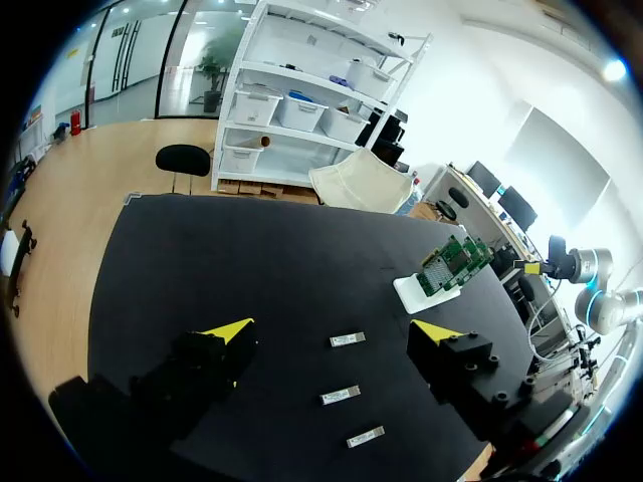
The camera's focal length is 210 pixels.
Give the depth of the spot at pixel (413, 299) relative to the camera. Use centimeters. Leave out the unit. 40.3
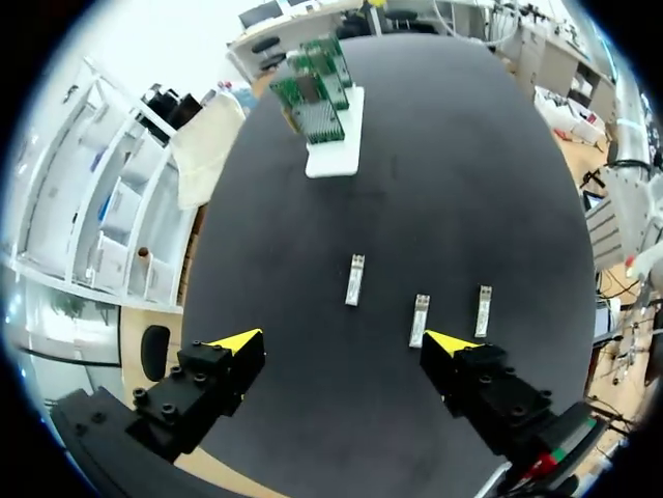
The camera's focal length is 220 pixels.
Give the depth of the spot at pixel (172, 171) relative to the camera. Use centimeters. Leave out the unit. 140.6
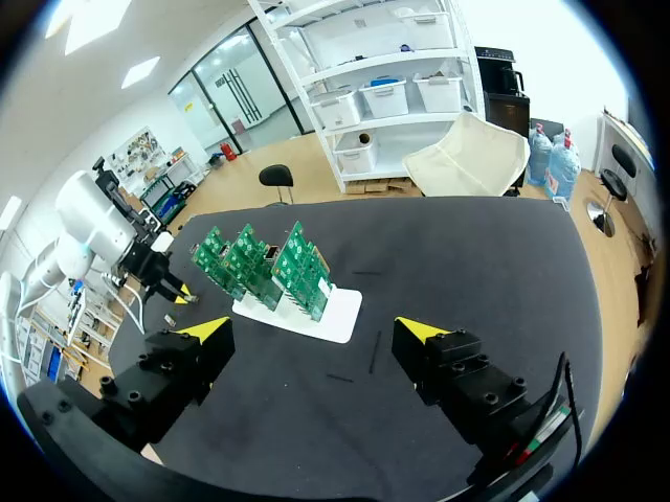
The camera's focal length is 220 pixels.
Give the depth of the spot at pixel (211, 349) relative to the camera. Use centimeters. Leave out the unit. 7.8
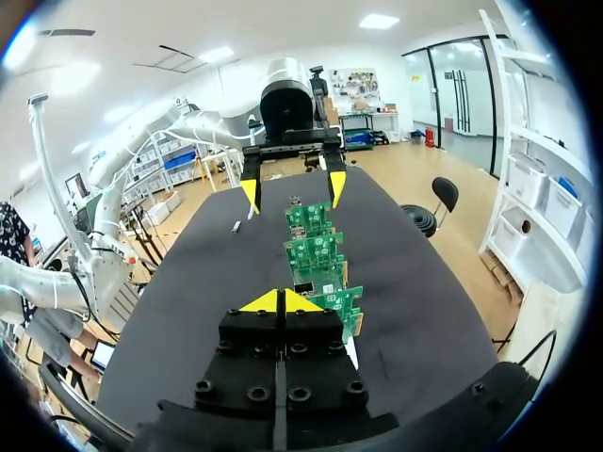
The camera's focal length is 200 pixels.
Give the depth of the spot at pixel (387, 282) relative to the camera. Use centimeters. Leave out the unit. 29.7
